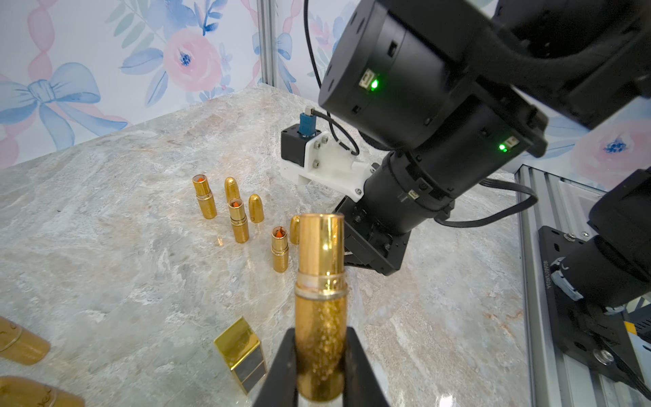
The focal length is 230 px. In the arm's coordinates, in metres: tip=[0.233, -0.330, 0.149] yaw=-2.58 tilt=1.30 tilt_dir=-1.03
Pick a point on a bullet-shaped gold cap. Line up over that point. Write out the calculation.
Bullet-shaped gold cap: at (256, 214)
Where the gripper would land: (321, 335)
Offset right in the image ~ -0.079 m
Offset up in the image ~ 0.190 m
Image right, in the arm's axes = (cos(yaw), sin(yaw)) = (cos(-2.58), sin(-2.58)) = (-0.846, -0.533)
Image up, in the arm's axes = (-sin(yaw), cos(yaw)) = (0.533, -0.846)
Move = offset right * image right + offset up * image up = -0.079 * (-0.846, -0.533) + 0.190 * (0.533, -0.846) = (0.168, -0.119) m
Target = tip + move = (0.233, -0.330) + (0.168, -0.119) = (0.401, -0.449) m
Length of the move = sqrt(0.168**2 + (-0.119)**2) = 0.206 m
Lined up already (within 0.02 m)? 0.206 >= 0.02, so no
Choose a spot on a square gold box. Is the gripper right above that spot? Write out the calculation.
Square gold box: at (238, 342)
Where the gripper would land: (321, 335)
Offset right in the image ~ -0.050 m
Offset up in the image ~ 0.018 m, after correcting for the viewing angle (in raw pixels, the point is below the landing spot)
Image right, in the arm's axes = (cos(yaw), sin(yaw)) = (cos(-2.58), sin(-2.58)) = (-0.846, -0.533)
Image up, in the arm's axes = (-sin(yaw), cos(yaw)) = (0.533, -0.846)
Move = offset right * image right + offset up * image up = -0.050 * (-0.846, -0.533) + 0.018 * (0.533, -0.846) = (0.052, 0.011) m
Target = tip + move = (0.233, -0.330) + (0.052, 0.011) = (0.285, -0.319) m
Length of the move = sqrt(0.052**2 + 0.011**2) = 0.053 m
Lined up (within 0.02 m)? 0.053 >= 0.02, so no
